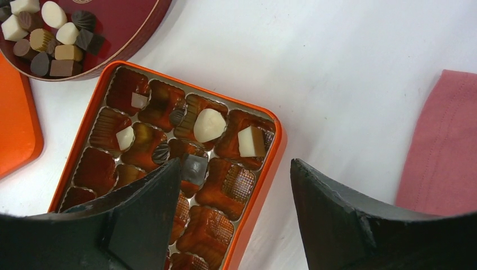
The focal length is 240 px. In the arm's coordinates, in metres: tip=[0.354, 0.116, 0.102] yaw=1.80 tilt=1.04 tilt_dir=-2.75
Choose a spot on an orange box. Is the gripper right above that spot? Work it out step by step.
Orange box: at (242, 175)
Where the gripper would land: (255, 164)
Offset right in the image ≈ -0.014 m
Offset up in the image ≈ -0.010 m
Image right, in the arm's axes = (cos(yaw), sin(yaw)) = (cos(1.80), sin(1.80)) = (-0.227, 0.974)
Image up, in the arm's axes = (-sin(yaw), cos(yaw)) = (-0.974, -0.227)
Move = offset right × image right + offset up × image up = -0.014 × (-0.227, 0.974) + (-0.010) × (-0.974, -0.227) = (0.013, -0.011) m
Target = tip + move = (0.354, 0.116) + (0.013, -0.011) = (0.367, 0.105) m
Length of the move = √(0.013² + (-0.011)²) = 0.017 m
Lined up (within 0.02 m)? 0.017 < 0.02, so yes
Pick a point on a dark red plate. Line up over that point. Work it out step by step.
Dark red plate: at (130, 19)
Where the gripper would land: (255, 164)
Offset right in the image ≈ -0.160 m
Offset up in the image ≈ 0.179 m
Image right, in the arm's axes = (cos(yaw), sin(yaw)) = (cos(1.80), sin(1.80)) = (-0.227, 0.974)
Image up, in the arm's axes = (-sin(yaw), cos(yaw)) = (-0.974, -0.227)
Move = offset right × image right + offset up × image up = -0.160 × (-0.227, 0.974) + 0.179 × (-0.974, -0.227) = (-0.138, -0.196) m
Target = tip + move = (0.354, 0.116) + (-0.138, -0.196) = (0.216, -0.080) m
Length of the move = √((-0.138)² + (-0.196)²) = 0.240 m
Lined up already (within 0.02 m)? 0.240 ≥ 0.02, so no
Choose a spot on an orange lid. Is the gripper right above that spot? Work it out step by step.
Orange lid: at (20, 130)
Where the gripper would land: (255, 164)
Offset right in the image ≈ -0.329 m
Offset up in the image ≈ 0.046 m
Image right, in the arm's axes = (cos(yaw), sin(yaw)) = (cos(1.80), sin(1.80)) = (-0.227, 0.974)
Image up, in the arm's axes = (-sin(yaw), cos(yaw)) = (-0.974, -0.227)
Move = offset right × image right + offset up × image up = -0.329 × (-0.227, 0.974) + 0.046 × (-0.974, -0.227) = (0.030, -0.331) m
Target = tip + move = (0.354, 0.116) + (0.030, -0.331) = (0.384, -0.215) m
Length of the move = √(0.030² + (-0.331)²) = 0.332 m
Lined up (within 0.02 m)? 0.332 ≥ 0.02, so no
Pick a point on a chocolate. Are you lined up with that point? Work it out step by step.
Chocolate: at (90, 41)
Where the gripper would land: (255, 164)
Offset right in the image ≈ -0.204 m
Offset up in the image ≈ 0.148 m
Image right, in the arm's axes = (cos(yaw), sin(yaw)) = (cos(1.80), sin(1.80)) = (-0.227, 0.974)
Image up, in the arm's axes = (-sin(yaw), cos(yaw)) = (-0.974, -0.227)
Move = offset right × image right + offset up × image up = -0.204 × (-0.227, 0.974) + 0.148 × (-0.974, -0.227) = (-0.098, -0.232) m
Target = tip + move = (0.354, 0.116) + (-0.098, -0.232) = (0.256, -0.116) m
Length of the move = √((-0.098)² + (-0.232)²) = 0.252 m
Lined up (within 0.02 m)? 0.252 ≥ 0.02, so no
